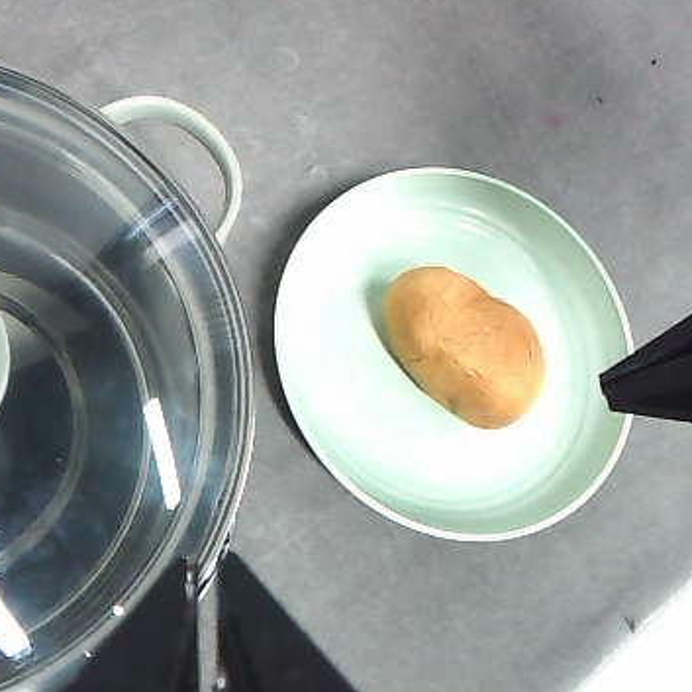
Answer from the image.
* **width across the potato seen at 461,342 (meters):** 0.059
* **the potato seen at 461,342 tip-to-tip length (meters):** 0.092
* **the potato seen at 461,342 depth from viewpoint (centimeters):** 45.4
